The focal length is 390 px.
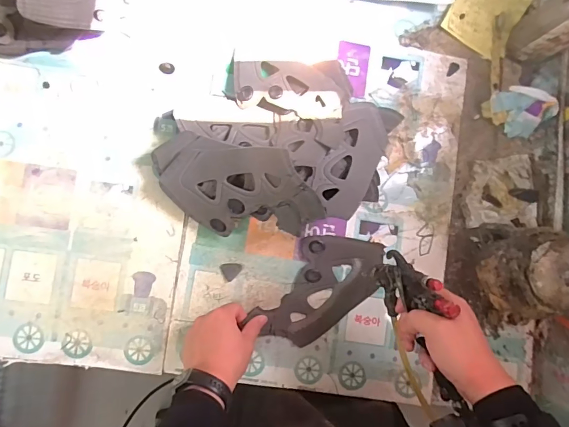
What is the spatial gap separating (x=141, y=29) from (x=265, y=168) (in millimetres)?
302

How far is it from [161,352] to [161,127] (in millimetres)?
323

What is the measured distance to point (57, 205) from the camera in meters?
0.534

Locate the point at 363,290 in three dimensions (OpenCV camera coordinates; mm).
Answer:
(115, 113, 585)

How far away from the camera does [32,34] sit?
1.778 feet

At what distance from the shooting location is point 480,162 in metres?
0.630

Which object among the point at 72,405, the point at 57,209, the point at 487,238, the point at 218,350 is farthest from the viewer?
the point at 72,405

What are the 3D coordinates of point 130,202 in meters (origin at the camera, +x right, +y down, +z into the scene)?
(-0.223, -0.016, 0.549)

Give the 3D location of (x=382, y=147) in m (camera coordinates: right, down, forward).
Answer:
(0.139, -0.095, 0.575)

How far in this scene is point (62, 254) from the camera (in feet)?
1.736

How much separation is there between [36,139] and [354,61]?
49.2 cm

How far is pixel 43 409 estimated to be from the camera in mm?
1221

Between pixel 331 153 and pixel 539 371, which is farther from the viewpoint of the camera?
pixel 539 371

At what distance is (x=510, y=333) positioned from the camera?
2.036 ft

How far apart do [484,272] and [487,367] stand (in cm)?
20.9

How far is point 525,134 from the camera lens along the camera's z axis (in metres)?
0.632

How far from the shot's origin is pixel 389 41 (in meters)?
0.635

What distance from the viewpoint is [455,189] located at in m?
0.627

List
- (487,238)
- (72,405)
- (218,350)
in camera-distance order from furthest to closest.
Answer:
(72,405)
(487,238)
(218,350)

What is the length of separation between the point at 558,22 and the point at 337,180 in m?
0.386

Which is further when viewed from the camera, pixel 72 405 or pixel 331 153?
pixel 72 405

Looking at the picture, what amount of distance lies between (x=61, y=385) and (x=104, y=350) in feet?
3.001

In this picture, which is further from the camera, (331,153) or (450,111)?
(450,111)
